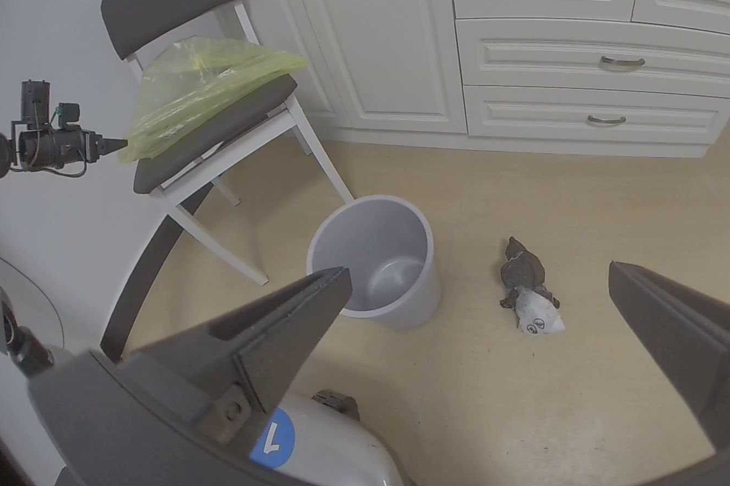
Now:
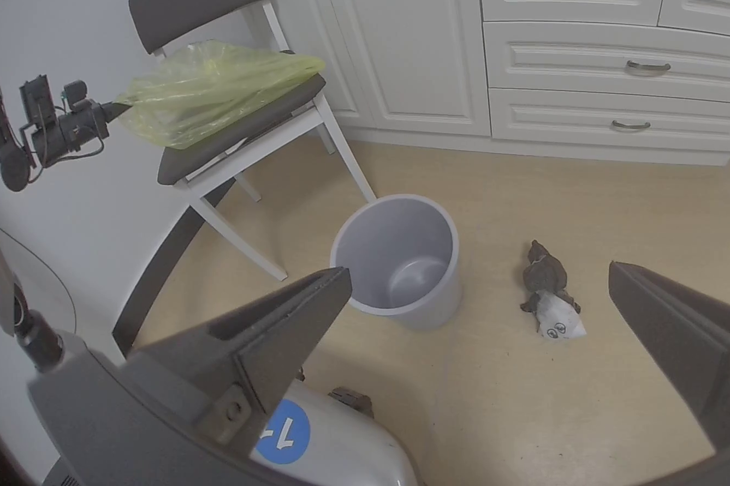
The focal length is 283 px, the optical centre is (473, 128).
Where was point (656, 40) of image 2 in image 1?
[630, 35]
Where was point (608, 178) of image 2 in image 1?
[585, 173]
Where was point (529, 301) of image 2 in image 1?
[508, 297]
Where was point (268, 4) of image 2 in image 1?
[240, 5]
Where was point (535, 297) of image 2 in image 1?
[513, 293]
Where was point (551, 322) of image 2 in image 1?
[530, 317]
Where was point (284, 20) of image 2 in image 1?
[256, 21]
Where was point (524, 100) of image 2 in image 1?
[499, 97]
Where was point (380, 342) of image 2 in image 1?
[362, 343]
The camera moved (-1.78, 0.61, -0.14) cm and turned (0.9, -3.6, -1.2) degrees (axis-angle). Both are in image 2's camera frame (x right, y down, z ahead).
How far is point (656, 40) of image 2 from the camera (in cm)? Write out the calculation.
Match in image 1: (630, 35)
Lens distortion: too large to triangulate
Estimated depth ≈ 56.2 cm
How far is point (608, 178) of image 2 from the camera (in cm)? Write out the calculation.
Match in image 1: (585, 173)
Lens distortion: too large to triangulate
Estimated depth ≈ 79.9 cm
